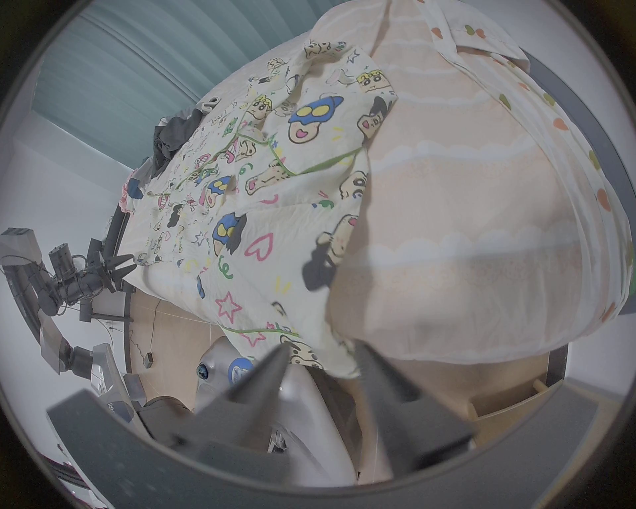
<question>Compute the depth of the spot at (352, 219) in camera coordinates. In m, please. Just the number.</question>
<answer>0.116</answer>
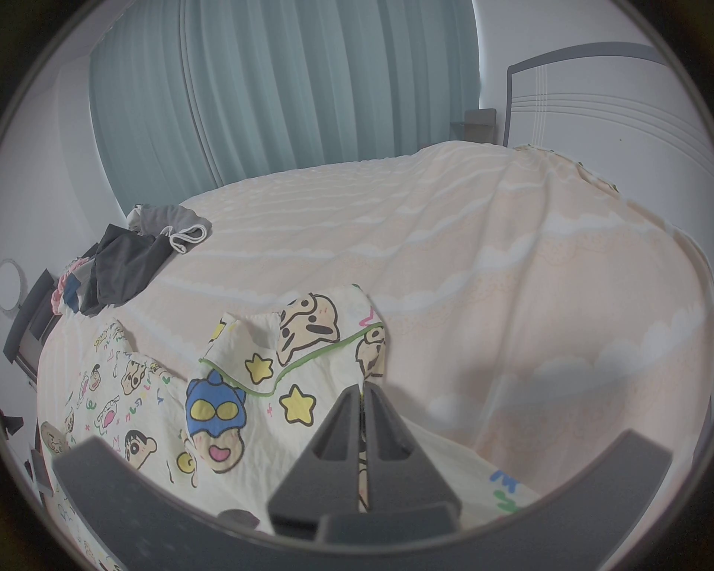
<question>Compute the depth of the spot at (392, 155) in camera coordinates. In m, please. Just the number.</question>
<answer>1.026</answer>
